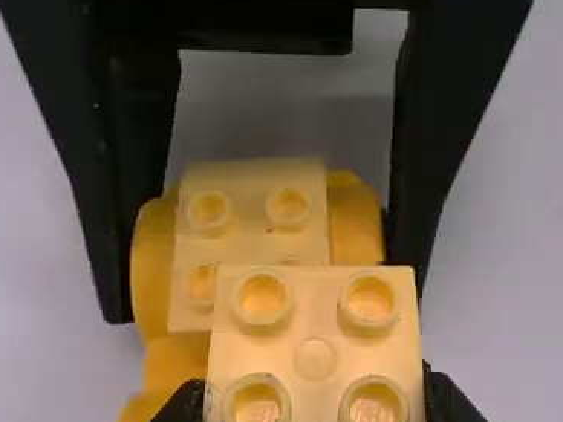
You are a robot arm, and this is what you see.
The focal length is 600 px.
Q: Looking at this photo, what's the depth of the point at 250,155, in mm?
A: approx. 181 millimetres
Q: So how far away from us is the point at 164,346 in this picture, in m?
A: approx. 0.120 metres
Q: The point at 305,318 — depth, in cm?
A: approx. 9.2 centimetres
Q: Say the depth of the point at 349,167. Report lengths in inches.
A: approx. 6.9 inches
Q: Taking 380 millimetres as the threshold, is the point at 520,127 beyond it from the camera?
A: nope
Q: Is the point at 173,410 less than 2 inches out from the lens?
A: nope
